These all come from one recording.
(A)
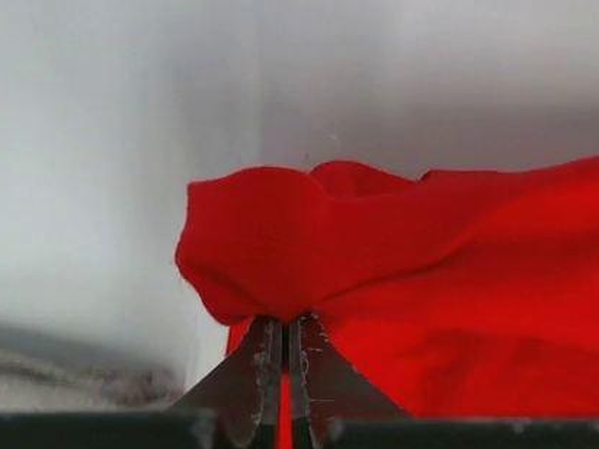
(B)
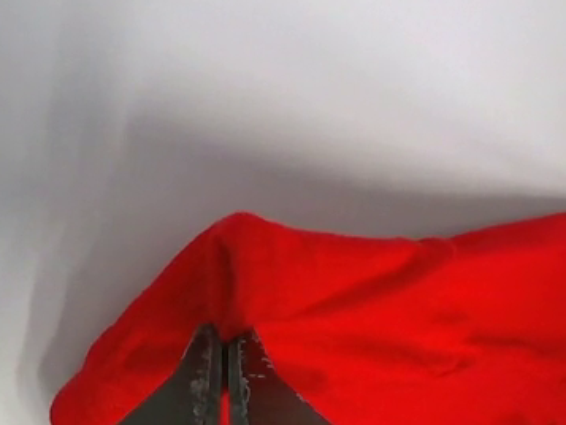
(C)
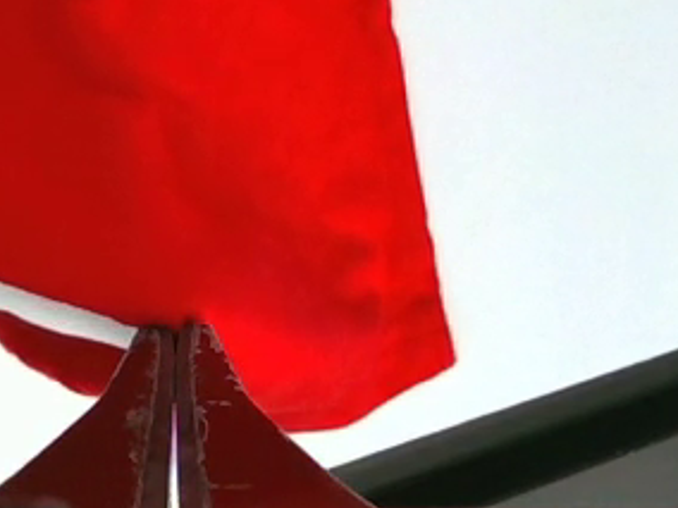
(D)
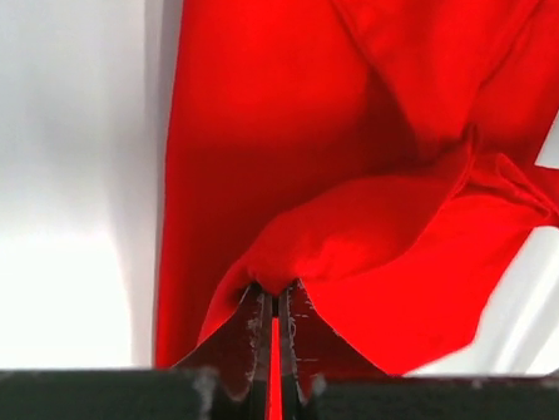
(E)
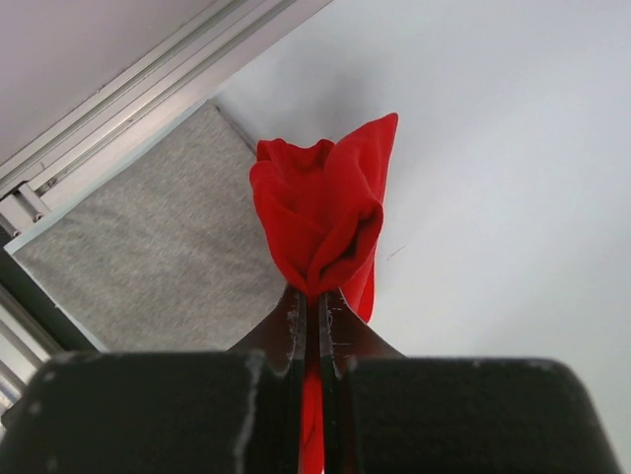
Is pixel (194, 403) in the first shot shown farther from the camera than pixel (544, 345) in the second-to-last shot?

no

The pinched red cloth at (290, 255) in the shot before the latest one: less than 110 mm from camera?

no

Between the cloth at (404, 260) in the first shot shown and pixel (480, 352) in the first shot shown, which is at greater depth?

pixel (480, 352) in the first shot shown

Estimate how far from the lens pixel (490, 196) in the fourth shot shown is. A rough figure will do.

243 mm

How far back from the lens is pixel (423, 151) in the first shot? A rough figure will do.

262 mm

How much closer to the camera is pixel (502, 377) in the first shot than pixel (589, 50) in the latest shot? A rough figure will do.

150 mm

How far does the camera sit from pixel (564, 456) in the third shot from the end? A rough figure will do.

357 mm

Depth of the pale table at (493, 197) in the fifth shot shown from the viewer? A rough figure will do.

415 mm

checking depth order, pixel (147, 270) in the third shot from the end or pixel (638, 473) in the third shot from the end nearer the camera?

pixel (147, 270) in the third shot from the end

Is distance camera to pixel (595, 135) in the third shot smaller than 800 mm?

yes

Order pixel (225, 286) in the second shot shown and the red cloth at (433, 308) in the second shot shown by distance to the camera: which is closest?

pixel (225, 286) in the second shot shown

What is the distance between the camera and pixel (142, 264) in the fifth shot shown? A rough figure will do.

375 mm

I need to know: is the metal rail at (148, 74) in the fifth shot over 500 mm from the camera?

no

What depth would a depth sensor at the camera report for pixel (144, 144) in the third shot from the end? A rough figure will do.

231 mm

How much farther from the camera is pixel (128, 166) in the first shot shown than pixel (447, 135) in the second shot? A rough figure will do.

47 mm

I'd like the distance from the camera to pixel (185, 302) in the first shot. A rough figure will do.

283 mm

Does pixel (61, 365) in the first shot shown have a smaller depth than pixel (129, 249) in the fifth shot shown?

yes

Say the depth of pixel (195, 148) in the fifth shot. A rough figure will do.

357 mm

